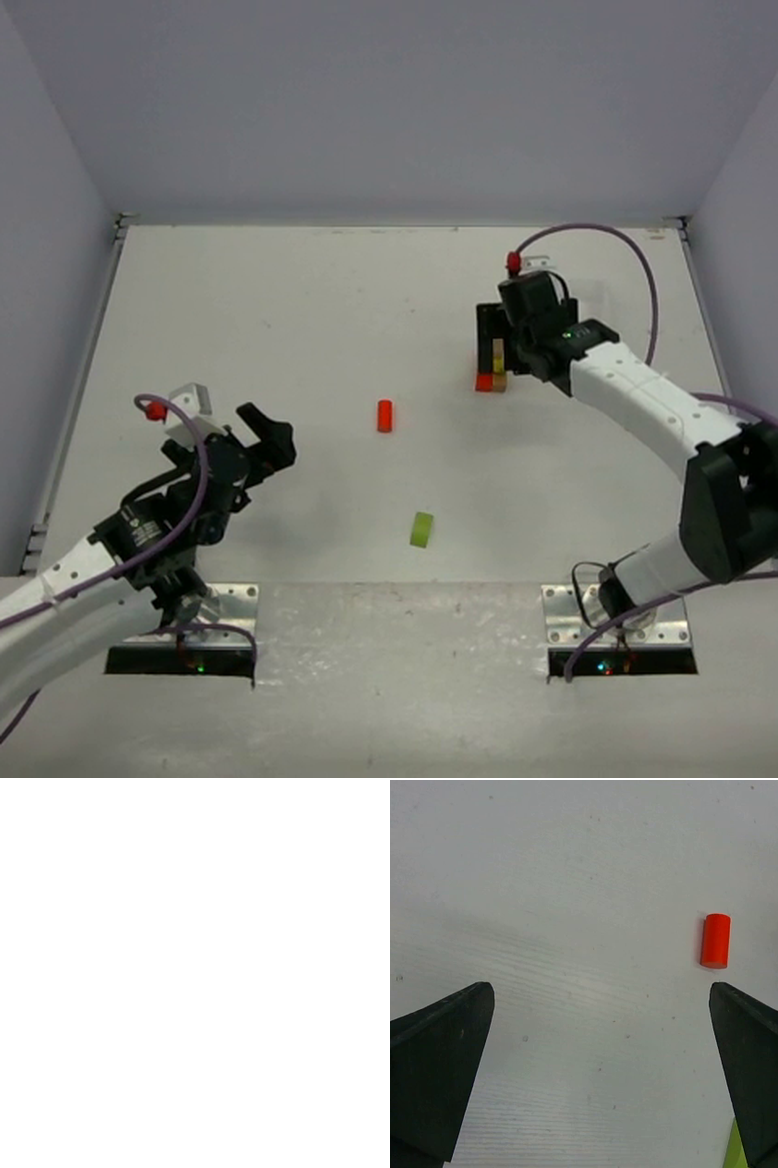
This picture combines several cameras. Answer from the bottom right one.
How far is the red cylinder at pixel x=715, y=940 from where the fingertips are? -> 22.3 cm
